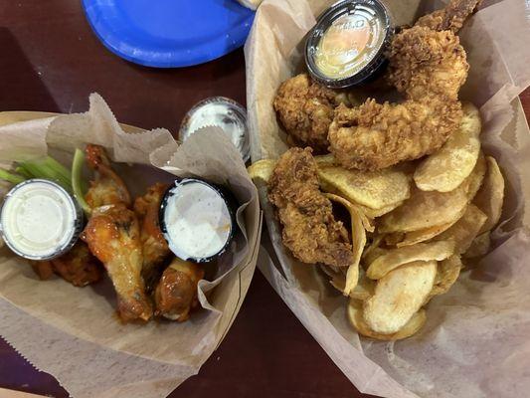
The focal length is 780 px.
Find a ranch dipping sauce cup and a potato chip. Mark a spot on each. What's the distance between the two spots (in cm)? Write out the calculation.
Ranch dipping sauce cup: at (197, 220), depth: about 59.2 cm
Potato chip: at (434, 205), depth: about 56.4 cm
Gap in the image plane: about 17.5 cm
Depth gap = 59.2 - 56.4 = 2.8 cm
Straight-line distance = sqrt(gap in the image plane^2 + depth gap^2) = sqrt(17.5^2 + 2.8^2) = 17.7 cm
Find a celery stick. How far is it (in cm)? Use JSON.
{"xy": [79, 180], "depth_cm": 62.8}
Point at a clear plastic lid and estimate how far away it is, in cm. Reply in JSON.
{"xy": [221, 119], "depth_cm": 66.3}
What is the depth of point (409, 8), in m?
0.628
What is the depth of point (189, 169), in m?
0.577
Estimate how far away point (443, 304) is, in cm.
58.9
